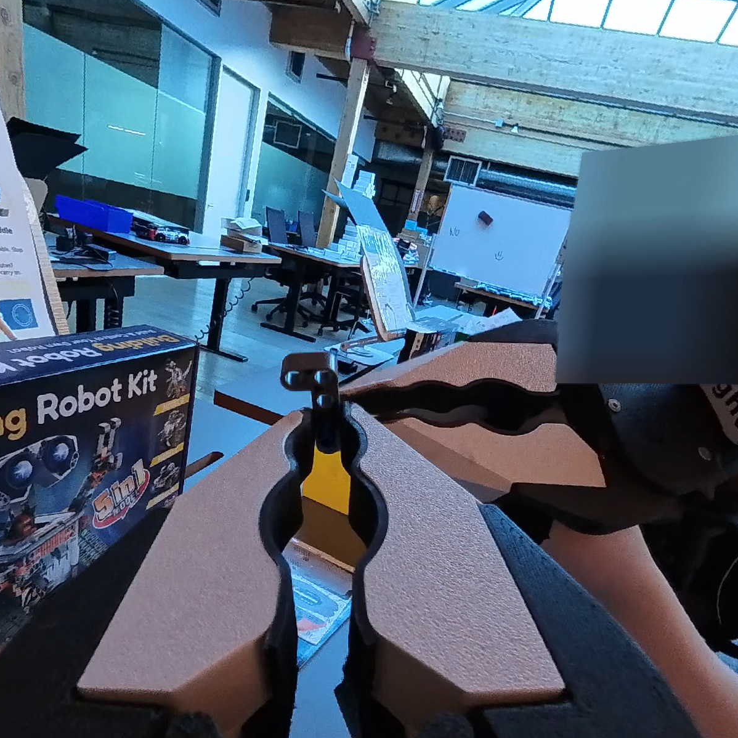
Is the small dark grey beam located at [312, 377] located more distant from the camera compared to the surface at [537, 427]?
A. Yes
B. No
B
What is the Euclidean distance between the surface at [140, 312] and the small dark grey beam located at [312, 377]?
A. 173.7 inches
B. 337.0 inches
A
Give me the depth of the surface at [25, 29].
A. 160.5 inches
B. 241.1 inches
A
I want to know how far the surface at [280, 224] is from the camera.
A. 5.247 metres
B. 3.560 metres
A
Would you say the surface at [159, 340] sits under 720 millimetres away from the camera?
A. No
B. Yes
B
